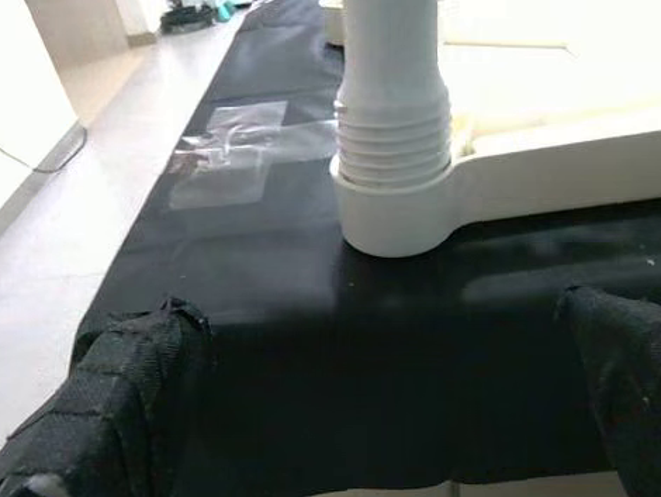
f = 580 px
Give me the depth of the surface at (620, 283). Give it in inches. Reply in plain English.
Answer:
Depth: 9.1 inches.
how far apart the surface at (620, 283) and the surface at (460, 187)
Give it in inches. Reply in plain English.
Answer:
Looks like 3.1 inches.
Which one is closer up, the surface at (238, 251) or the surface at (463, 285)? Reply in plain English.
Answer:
Going with the surface at (463, 285).
